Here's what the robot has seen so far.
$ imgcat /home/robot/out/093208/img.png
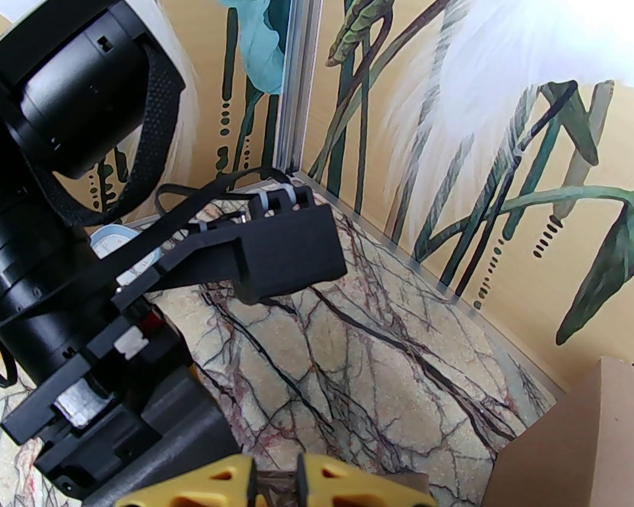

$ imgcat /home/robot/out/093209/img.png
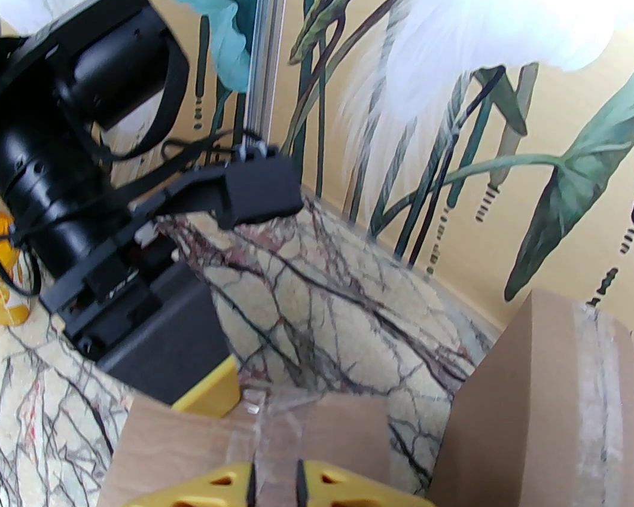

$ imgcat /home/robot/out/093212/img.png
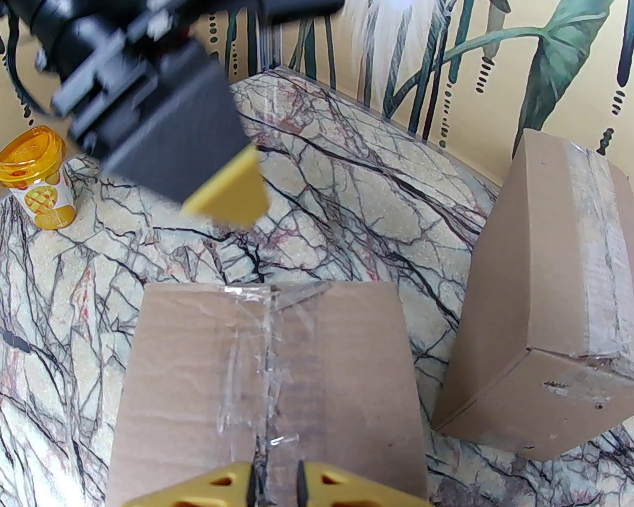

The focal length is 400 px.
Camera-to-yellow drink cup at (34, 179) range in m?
0.349
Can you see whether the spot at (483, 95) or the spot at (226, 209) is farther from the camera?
spot at (483, 95)
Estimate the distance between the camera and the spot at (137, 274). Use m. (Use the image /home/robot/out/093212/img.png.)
0.395
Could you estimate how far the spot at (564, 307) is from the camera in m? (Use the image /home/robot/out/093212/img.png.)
0.196
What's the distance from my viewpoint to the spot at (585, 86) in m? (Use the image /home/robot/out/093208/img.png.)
0.293
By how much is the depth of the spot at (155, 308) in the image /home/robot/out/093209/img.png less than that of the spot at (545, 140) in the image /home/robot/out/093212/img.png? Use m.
0.152
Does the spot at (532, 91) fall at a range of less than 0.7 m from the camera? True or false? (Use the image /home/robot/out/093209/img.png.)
true
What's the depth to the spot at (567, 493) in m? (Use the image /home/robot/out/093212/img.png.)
0.261
